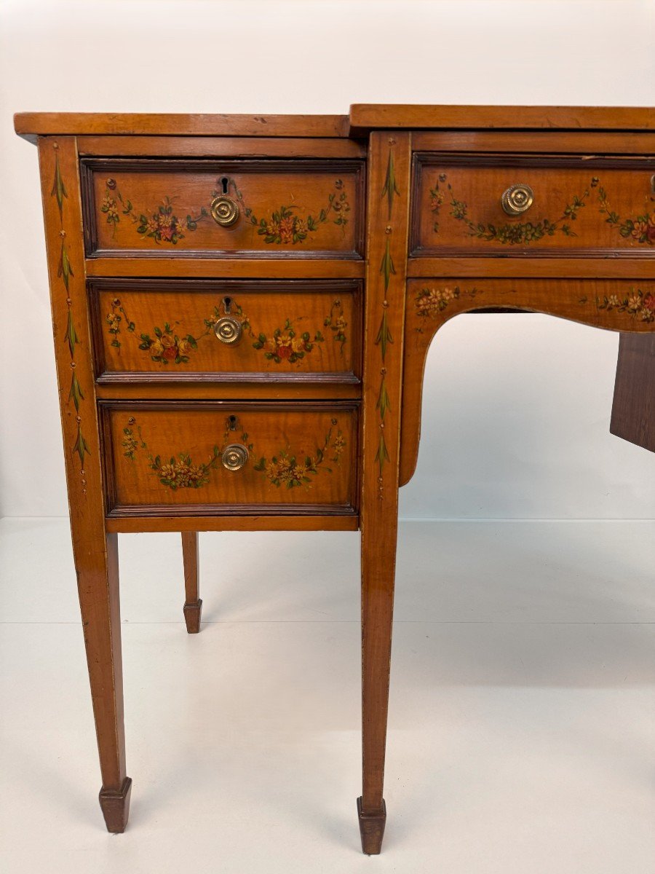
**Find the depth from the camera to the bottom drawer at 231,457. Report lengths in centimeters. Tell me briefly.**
Approximately 105.2 cm.

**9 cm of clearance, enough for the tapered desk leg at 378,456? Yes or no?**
Yes

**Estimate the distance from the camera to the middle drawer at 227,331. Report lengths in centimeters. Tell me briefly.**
Somewhere near 102.0 cm.

